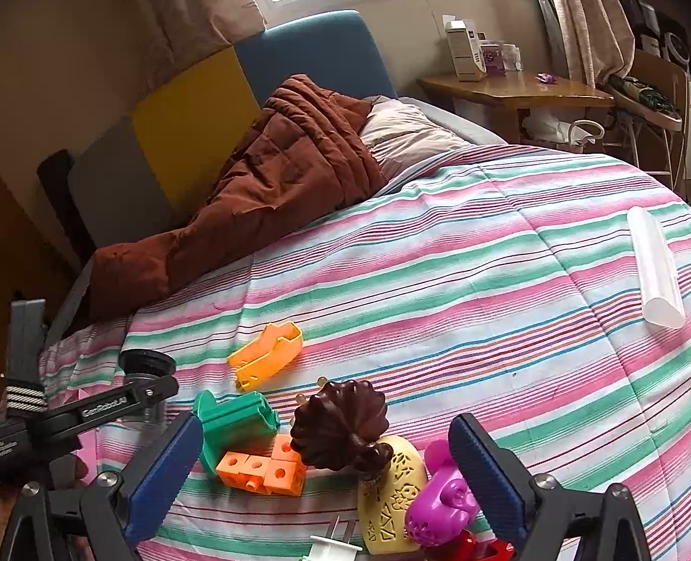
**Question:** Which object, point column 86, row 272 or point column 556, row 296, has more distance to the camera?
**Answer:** That would be point column 86, row 272.

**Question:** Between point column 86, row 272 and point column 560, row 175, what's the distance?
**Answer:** Around 123.1 cm, point to point.

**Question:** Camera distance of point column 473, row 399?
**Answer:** That's 18.2 cm.

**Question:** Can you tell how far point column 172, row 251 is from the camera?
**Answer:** Approximately 36.8 cm.

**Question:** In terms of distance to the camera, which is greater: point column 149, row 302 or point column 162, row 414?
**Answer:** I think point column 149, row 302.

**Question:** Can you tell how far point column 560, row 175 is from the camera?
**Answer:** That's 33.3 cm.

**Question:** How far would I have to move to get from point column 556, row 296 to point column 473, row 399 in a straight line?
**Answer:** Straight line: 11.8 cm.

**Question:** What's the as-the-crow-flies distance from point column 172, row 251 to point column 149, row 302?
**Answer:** Approximately 8.1 cm.

